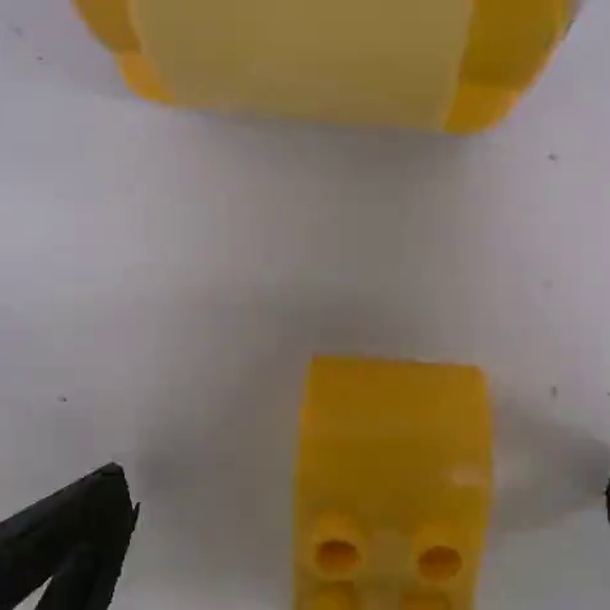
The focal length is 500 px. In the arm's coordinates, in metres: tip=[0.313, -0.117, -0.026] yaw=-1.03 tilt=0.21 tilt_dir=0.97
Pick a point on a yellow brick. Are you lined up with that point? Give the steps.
Yellow brick: at (395, 445)
Going straight down, the gripper lands at: (371, 489)
Gap right in the image ≈ 0.005 m
Gap up in the image ≈ 0.019 m
Image right, in the arm's axes = (cos(yaw), sin(yaw)) = (cos(-1.03), sin(-1.03)) = (0.515, -0.857)
Image up, in the arm's axes = (-sin(yaw), cos(yaw)) = (0.857, 0.515)
Move = gap right · image right + gap up · image up = 0.005 · (0.515, -0.857) + 0.019 · (0.857, 0.515) = (0.019, 0.006) m
New position = tip + move = (0.313, -0.117) + (0.019, 0.006) = (0.332, -0.111) m
Length of the move = √(0.019² + 0.006²) = 0.01992 m
Lined up (within 0.02 m)? 0.01992 < 0.02, so yes
